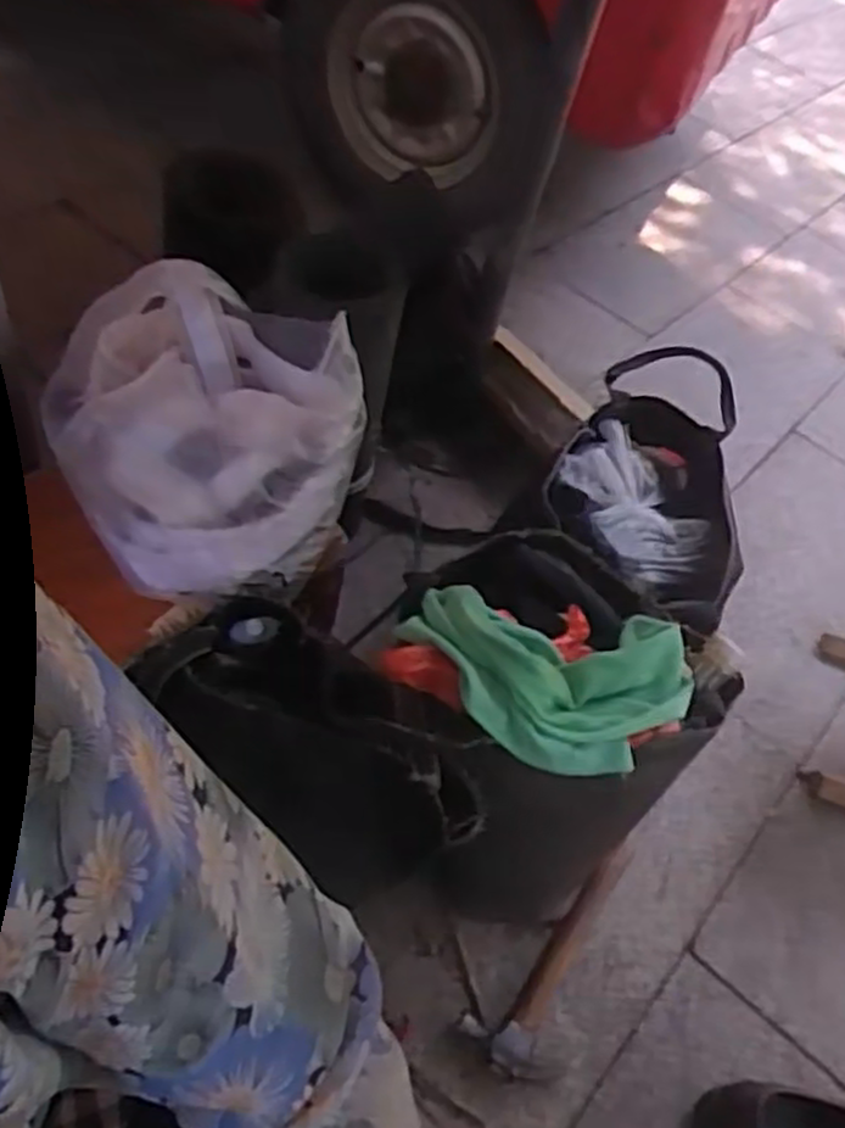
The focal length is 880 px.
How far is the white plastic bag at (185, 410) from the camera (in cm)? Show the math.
Endpoints: (189, 260), (189, 598)
Real size: about 32.1 cm
Size in the image = 598 - 260 = 338 px
Distance from the camera = focal length * real size / size in the image = 880 * 32.1 / 338 = 83.6 cm
